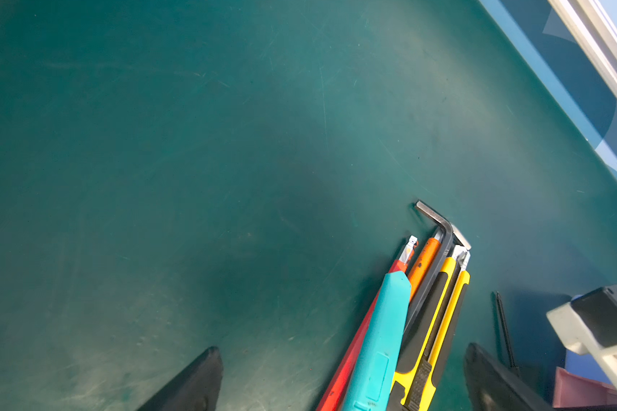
[request] Using screen coordinates where y increases downward, is the dy needed to move a cursor from the yellow knife @ column 439, row 315 to the hex key @ column 437, row 218 negative or positive?
[reply] Negative.
[request] Which direction, left or right, do you sweep the hex key @ column 437, row 218 to get it closer to the gripper, as the camera sees it?
[reply] Left.
